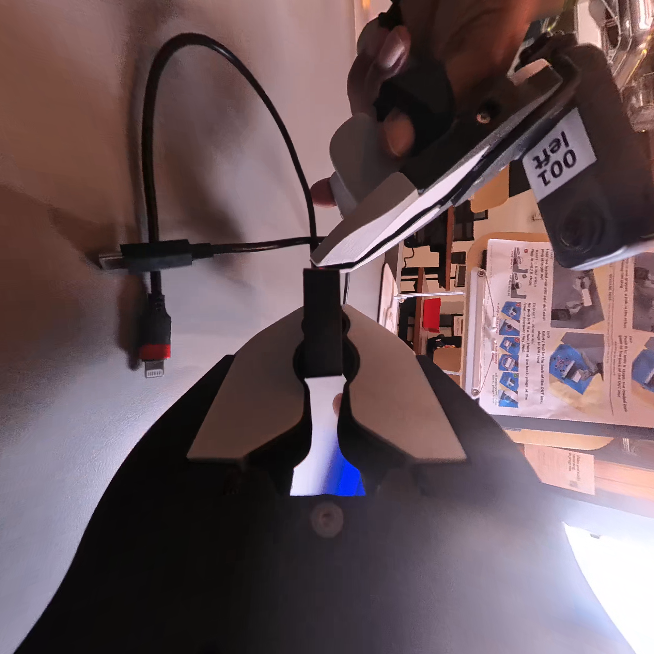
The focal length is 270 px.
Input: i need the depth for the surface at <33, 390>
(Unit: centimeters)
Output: 8.1 cm
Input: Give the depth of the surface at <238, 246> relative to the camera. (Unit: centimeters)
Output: 12.9 cm
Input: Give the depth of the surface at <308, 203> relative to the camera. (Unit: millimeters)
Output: 187 mm
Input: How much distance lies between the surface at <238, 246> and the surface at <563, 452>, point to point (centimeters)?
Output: 287.5 cm
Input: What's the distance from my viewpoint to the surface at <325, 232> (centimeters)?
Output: 26.5 cm
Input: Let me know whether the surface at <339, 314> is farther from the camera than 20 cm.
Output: No
